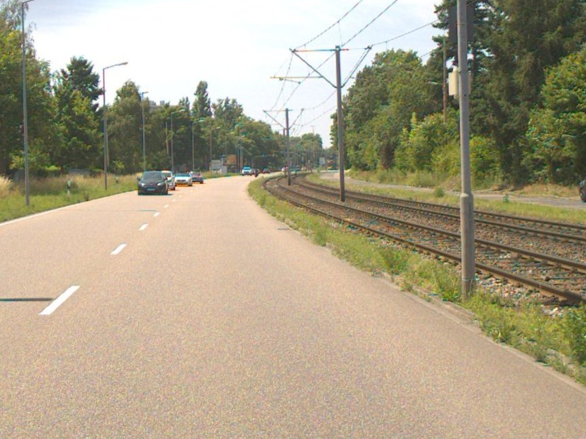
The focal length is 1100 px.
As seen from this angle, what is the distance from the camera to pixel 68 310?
11.9 m

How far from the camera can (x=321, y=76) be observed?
54.6m

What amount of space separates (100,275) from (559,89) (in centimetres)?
4063

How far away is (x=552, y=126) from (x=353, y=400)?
49.4 m

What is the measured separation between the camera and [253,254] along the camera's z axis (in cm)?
2098

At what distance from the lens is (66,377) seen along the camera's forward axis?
8203 millimetres

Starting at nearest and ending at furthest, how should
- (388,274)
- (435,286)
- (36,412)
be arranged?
(36,412) < (435,286) < (388,274)

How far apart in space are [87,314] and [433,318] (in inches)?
145

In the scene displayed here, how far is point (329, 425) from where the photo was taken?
6775mm

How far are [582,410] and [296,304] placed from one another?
19.2 ft

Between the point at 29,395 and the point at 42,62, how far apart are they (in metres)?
70.9

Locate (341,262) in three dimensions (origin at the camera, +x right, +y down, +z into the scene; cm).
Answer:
(84, 70, 1912)

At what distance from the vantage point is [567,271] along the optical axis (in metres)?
17.2

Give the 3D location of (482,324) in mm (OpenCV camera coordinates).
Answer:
(1913, 1015, 11368)

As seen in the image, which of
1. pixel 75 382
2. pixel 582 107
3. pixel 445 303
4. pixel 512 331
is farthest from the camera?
pixel 582 107

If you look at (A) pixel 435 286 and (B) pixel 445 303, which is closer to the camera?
(B) pixel 445 303

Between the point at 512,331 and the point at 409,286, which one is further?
the point at 409,286

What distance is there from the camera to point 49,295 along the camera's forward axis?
45.0 ft

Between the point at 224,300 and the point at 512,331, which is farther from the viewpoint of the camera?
the point at 224,300

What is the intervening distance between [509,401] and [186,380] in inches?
91.0

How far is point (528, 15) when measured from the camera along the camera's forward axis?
6337cm

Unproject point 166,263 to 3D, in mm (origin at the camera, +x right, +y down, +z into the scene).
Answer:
(-2135, 703, 18517)

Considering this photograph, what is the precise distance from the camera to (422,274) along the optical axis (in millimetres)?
15642
